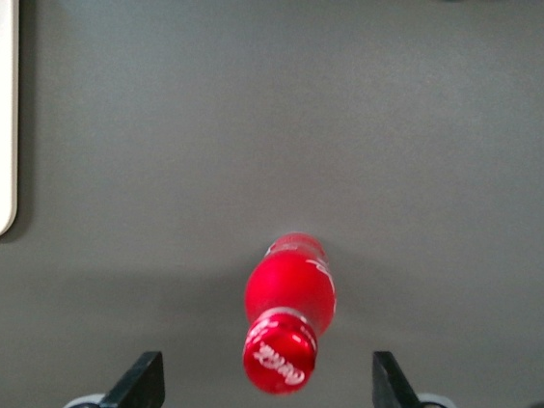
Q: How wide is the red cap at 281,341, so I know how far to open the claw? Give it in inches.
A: Roughly 1.0 inches.
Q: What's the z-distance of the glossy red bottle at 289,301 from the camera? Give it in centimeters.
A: 15.0 centimeters, roughly.
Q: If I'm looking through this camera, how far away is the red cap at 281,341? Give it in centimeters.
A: It's 12.7 centimeters away.
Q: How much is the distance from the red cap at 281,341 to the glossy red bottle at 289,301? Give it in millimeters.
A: approx 26 millimeters
